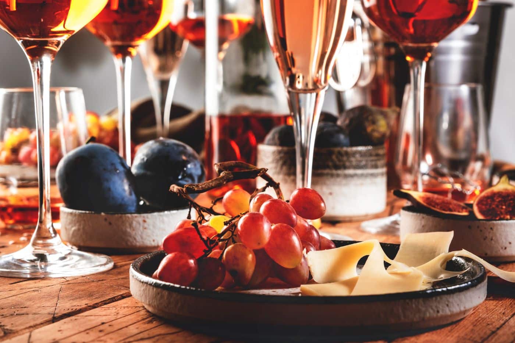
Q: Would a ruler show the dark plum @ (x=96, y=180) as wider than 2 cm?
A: yes
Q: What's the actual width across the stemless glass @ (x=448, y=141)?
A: 8.9 cm
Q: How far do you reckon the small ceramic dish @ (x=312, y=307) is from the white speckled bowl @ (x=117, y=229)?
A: 23.6 cm
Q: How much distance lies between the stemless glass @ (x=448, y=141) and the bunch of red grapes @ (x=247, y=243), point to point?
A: 52.7 cm
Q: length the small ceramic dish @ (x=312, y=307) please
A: 17.4 cm
